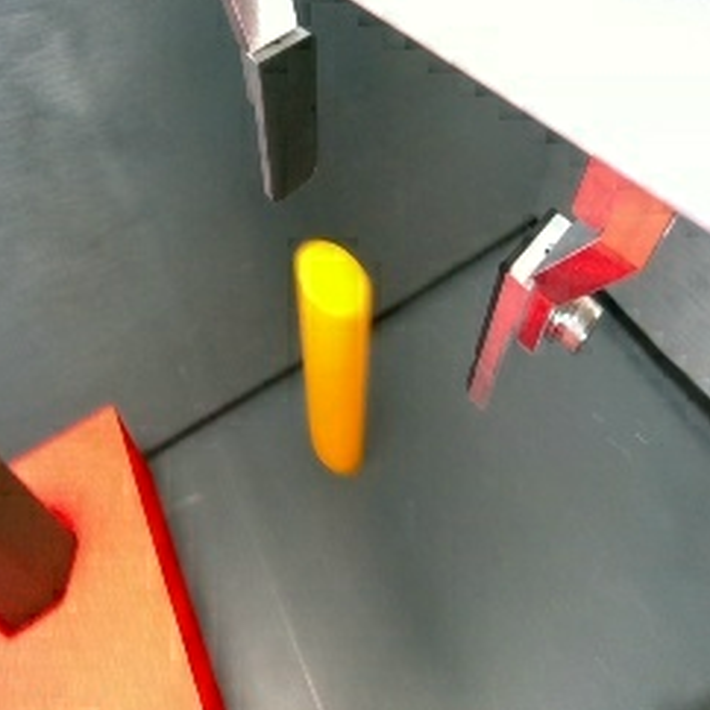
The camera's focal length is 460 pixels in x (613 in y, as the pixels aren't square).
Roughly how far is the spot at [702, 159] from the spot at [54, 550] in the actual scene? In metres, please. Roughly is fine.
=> About 0.20 metres, straight-line.
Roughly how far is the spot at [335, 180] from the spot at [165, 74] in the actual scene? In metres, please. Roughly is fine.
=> About 0.10 metres, straight-line.
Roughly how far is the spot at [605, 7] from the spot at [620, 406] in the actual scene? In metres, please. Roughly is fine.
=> About 0.25 metres, straight-line.
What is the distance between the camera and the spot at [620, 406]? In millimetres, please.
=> Roughly 273 millimetres from the viewpoint.
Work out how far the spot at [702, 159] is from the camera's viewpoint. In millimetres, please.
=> The spot at [702, 159] sits about 62 millimetres away.
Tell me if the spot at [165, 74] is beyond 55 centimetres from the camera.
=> No.
